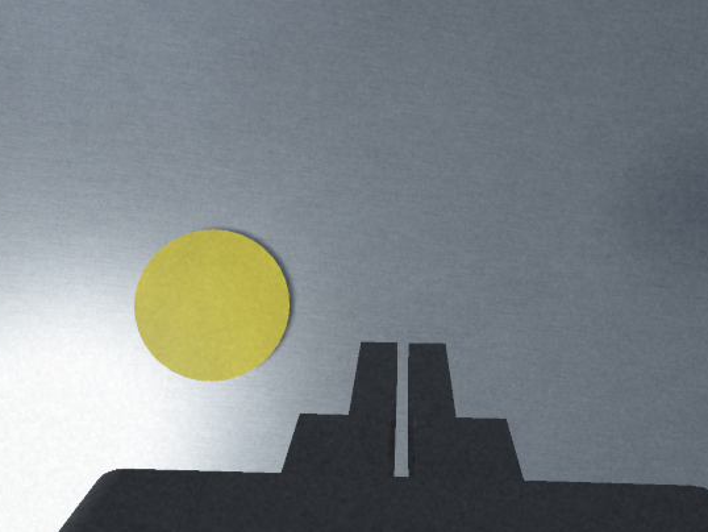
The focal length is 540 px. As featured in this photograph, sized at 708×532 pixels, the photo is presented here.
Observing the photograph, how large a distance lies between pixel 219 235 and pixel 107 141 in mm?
90

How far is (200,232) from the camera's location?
33.5cm

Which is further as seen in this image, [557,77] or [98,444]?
[557,77]

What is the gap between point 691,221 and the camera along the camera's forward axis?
1.154ft

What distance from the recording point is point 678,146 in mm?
354

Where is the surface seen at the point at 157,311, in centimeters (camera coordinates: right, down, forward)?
(-11.8, 2.7, 33.1)

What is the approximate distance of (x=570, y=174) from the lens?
13.79 inches

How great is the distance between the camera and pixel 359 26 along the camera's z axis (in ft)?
1.149

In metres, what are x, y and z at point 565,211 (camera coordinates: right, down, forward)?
(0.139, -0.036, 0.349)

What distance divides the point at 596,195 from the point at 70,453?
36.6 cm

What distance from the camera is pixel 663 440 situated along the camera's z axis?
1.123 feet

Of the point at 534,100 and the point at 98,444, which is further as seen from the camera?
the point at 534,100

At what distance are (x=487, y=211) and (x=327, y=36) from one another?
15.3cm

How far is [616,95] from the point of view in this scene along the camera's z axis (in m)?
0.355

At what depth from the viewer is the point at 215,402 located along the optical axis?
333 mm

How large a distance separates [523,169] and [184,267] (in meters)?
0.224
